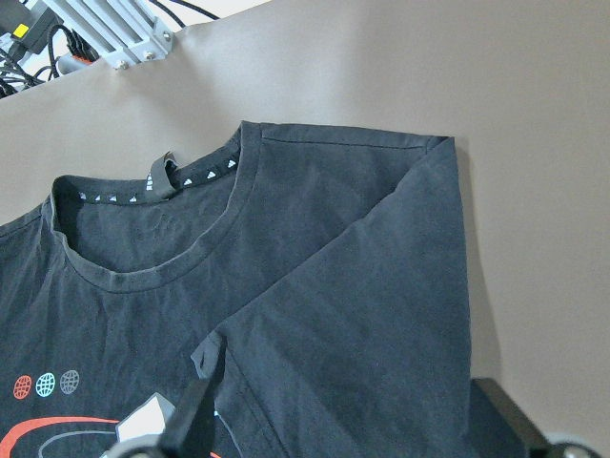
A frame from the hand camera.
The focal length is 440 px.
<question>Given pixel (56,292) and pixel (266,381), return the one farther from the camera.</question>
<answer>Pixel (56,292)</answer>
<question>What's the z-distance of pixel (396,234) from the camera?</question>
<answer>Approx. 0.289 metres</answer>
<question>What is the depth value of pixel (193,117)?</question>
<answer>Approx. 0.416 metres</answer>
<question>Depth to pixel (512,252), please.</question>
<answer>Approx. 0.261 metres</answer>
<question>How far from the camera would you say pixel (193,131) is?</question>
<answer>Approx. 0.409 metres</answer>
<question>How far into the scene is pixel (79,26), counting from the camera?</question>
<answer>Approx. 0.429 metres</answer>
